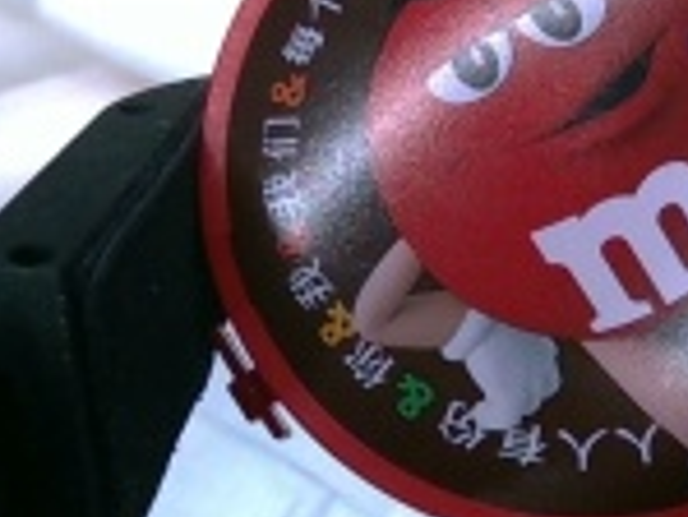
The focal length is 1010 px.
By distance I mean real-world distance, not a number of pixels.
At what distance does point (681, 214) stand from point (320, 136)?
1.17 inches

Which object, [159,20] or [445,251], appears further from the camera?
[159,20]

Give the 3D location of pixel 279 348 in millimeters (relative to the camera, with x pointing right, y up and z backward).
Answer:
(-5, -7, -82)

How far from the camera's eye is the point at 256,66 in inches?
3.31

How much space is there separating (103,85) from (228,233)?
24.7 cm

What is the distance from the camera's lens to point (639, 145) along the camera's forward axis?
7.7cm

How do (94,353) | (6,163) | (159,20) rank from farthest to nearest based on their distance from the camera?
(6,163) > (159,20) > (94,353)

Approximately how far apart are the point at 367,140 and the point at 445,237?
0.010m

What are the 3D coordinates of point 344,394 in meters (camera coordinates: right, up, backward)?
(0.000, -0.010, -0.081)

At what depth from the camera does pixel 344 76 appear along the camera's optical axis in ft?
0.269

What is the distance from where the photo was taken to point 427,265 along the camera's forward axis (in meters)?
0.080

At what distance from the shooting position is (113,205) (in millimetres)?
77

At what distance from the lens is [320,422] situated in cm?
8.1

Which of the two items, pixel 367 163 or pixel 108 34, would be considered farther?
pixel 108 34

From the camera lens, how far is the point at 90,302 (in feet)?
0.237

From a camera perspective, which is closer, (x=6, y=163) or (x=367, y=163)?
(x=367, y=163)

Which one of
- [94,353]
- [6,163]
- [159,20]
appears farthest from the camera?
[6,163]

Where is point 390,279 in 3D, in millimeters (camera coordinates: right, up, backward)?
(4, -2, -80)

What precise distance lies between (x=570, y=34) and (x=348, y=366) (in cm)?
3.2

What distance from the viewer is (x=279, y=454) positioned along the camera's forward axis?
31.0 centimetres

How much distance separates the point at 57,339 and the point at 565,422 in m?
0.037

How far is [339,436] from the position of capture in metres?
0.081

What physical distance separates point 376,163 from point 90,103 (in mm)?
254
